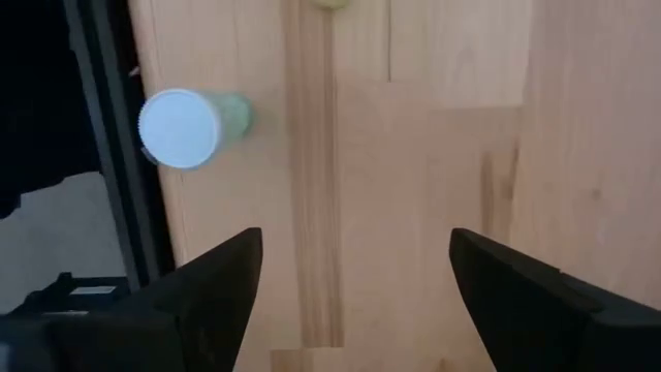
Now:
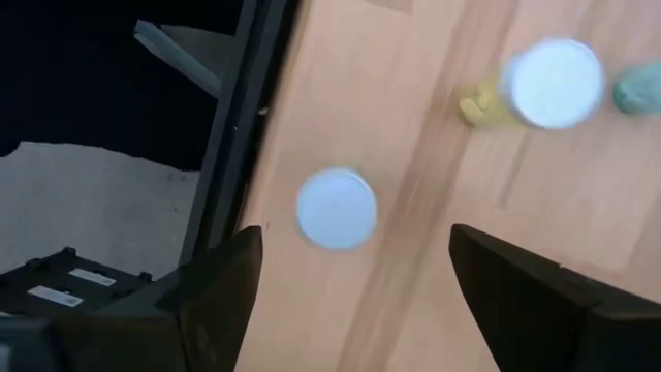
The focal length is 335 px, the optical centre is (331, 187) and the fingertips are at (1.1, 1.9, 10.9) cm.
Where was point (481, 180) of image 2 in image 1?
[359, 60]
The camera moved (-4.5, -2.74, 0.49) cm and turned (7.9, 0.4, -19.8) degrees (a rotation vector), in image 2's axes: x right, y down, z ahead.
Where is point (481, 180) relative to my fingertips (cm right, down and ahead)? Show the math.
Same point in image 1: (359, 60)
Lens distortion: small
With the camera's turn undone = (359, 60) rotated by (-7.9, -0.4, 19.8) degrees = (388, 125)
Parallax in x = 388 - 481 = -93 px
Pixels from centre = 388 - 331 = 57 px
Depth = (focal length * move right - pixels from centre * move ahead) / parallax = (335 * (-4.5) - 57 * 0.49) / (-93) = (-1507.5 - 27.93) / (-93) = -1535.43 / (-93) = 16.5 cm
Right of the camera = (x - centre x) * depth / focal length = (481 - 331) * 16.5 / 335 = 7.4 cm
Down from the camera = (y - centre y) * depth / focal length = (180 - 187) * 16.5 / 335 = -0.3 cm
From the fingertips = (right, down, depth) - fingertips = (7.4, -0.3, 16.5) - (1.1, 1.9, 10.9) = (6.3, -2.2, 5.6) cm
Would closing now pinch that exact spot? no
